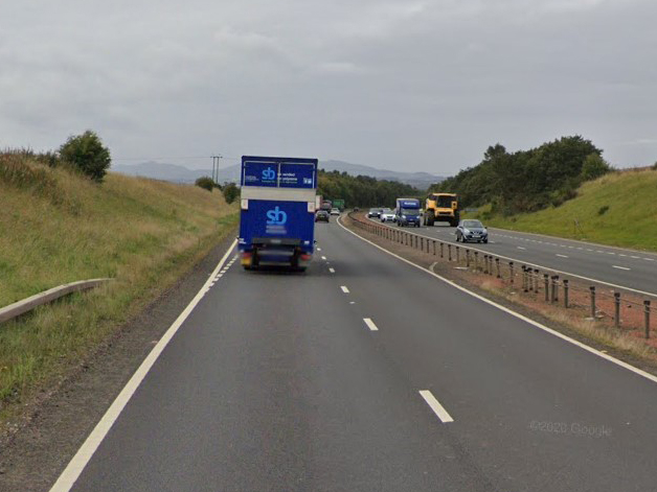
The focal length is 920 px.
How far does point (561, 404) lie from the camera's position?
10.5m

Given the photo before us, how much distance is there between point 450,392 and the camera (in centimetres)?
1105

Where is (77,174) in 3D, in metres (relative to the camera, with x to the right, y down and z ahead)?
(-16.66, -4.73, 60.02)

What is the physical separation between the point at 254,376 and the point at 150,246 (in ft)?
93.0

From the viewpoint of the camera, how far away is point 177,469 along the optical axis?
23.7 ft

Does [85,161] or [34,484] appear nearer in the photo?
[34,484]

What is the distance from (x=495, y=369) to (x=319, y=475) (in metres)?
6.09

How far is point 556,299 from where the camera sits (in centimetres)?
2361

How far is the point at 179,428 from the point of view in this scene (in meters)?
8.63

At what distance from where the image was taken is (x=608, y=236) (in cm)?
6505

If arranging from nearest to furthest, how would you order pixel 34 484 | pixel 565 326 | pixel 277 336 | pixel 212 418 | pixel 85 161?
pixel 34 484
pixel 212 418
pixel 277 336
pixel 565 326
pixel 85 161

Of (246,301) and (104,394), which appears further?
(246,301)

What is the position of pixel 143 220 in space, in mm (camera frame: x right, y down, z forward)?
(-11245, -1523, 55397)

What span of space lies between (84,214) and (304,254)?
17.4 m

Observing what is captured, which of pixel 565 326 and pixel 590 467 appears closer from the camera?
pixel 590 467

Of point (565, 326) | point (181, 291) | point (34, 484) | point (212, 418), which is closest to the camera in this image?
point (34, 484)

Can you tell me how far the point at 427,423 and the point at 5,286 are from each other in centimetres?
1126

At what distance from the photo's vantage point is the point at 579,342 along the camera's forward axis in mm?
16157

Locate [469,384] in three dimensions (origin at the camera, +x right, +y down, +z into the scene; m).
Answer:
(1.71, 1.70, 11.56)

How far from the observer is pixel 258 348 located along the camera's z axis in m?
14.3

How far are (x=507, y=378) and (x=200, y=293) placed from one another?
12.8m

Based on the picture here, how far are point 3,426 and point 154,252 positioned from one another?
93.3 ft

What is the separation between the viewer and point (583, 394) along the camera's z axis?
11.2 m
